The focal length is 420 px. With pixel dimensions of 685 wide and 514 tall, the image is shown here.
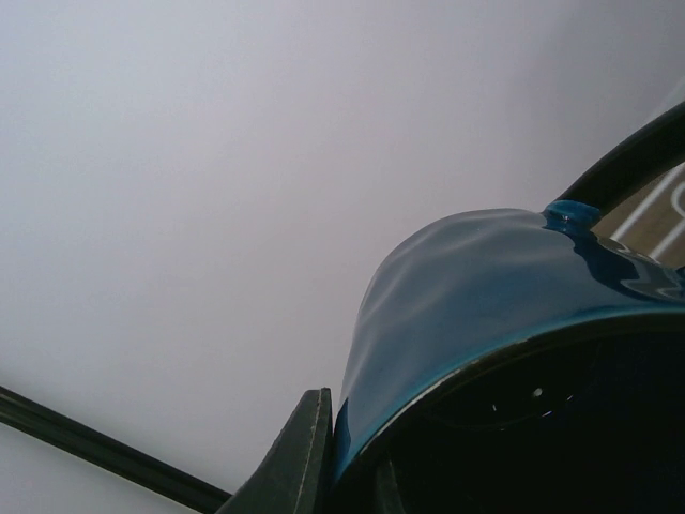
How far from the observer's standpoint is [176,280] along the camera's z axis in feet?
1.771

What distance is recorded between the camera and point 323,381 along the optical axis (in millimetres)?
588

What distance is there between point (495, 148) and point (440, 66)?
0.362ft

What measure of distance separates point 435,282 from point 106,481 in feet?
2.356

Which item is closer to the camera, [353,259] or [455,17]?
[455,17]

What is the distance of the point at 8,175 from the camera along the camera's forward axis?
49.6 cm

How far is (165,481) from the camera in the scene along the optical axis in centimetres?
62.7

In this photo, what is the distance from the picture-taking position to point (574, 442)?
115 mm

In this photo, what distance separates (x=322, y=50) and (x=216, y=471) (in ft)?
2.016

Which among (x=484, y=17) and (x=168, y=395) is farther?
(x=168, y=395)

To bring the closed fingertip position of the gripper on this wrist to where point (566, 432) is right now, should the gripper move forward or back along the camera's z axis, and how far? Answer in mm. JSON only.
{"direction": "forward", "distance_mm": 22}

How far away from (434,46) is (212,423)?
578 mm

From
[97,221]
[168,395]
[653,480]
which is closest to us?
[653,480]

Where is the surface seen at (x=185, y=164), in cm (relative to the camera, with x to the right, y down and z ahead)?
(-18.9, -11.3, 48.9)

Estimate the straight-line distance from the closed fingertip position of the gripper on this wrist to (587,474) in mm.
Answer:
69

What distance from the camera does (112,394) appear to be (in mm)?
603

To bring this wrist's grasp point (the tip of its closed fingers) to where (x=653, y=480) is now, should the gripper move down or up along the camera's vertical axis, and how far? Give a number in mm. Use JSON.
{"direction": "down", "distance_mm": 19}

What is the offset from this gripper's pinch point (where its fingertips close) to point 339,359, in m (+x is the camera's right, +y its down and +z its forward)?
(-0.010, 0.100, 0.480)

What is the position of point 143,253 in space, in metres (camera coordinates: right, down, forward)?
(-0.257, -0.009, 0.528)

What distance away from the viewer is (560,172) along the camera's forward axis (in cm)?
49.0

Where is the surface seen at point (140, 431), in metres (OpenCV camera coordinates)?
(-0.310, 0.256, 0.625)

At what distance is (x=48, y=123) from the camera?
0.476m

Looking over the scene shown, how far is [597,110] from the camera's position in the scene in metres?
0.466

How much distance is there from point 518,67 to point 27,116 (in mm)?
554

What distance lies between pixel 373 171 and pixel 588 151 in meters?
0.250

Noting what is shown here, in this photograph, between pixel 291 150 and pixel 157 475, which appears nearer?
pixel 291 150

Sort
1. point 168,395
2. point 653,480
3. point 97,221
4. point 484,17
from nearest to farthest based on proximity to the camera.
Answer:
1. point 653,480
2. point 484,17
3. point 97,221
4. point 168,395
